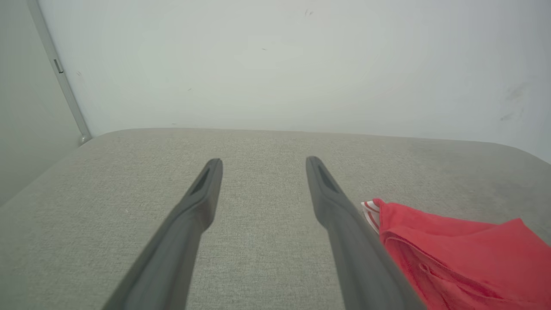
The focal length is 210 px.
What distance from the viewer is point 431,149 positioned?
461 millimetres

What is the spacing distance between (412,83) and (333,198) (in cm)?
70.2

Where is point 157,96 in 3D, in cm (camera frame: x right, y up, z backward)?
(-34.5, 15.4, -62.0)

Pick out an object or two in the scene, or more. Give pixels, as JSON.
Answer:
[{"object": "garment", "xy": [465, 254]}]

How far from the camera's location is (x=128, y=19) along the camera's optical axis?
1.678 ft

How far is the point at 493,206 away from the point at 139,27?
0.818 metres

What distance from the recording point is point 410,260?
0.642 ft

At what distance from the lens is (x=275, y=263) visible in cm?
22.0

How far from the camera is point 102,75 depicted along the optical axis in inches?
22.86

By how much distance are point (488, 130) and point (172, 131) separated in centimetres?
101.4

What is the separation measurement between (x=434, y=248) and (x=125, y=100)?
0.774 metres

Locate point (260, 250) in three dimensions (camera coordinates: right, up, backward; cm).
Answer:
(-1.6, -11.2, -23.1)

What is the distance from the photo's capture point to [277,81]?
23.84 inches

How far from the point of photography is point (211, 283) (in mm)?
200

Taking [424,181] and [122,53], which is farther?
[122,53]

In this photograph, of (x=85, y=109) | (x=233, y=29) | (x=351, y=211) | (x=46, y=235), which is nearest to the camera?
(x=351, y=211)

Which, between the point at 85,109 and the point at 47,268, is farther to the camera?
the point at 85,109

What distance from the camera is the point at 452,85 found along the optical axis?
0.627 m
